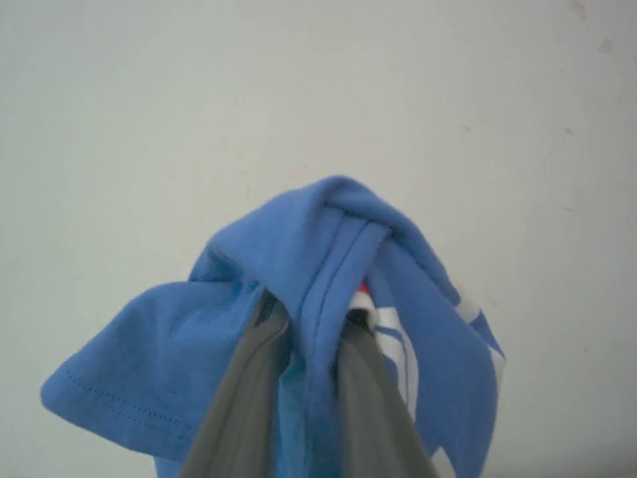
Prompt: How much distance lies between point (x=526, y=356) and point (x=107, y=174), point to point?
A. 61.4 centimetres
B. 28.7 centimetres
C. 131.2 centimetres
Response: A. 61.4 centimetres

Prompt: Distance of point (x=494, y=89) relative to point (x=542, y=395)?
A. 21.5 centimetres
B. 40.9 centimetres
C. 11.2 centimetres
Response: B. 40.9 centimetres

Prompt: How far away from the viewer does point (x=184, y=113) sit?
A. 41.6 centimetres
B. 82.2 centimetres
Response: A. 41.6 centimetres

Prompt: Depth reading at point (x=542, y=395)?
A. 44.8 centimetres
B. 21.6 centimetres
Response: A. 44.8 centimetres

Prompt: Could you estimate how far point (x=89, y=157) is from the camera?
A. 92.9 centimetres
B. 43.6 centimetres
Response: B. 43.6 centimetres

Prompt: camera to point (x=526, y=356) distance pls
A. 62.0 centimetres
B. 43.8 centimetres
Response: B. 43.8 centimetres

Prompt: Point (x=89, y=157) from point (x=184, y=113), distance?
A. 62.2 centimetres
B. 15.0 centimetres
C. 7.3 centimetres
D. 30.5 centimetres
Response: B. 15.0 centimetres

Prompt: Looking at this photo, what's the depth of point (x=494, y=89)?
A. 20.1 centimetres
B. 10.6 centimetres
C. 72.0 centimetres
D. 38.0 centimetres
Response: D. 38.0 centimetres

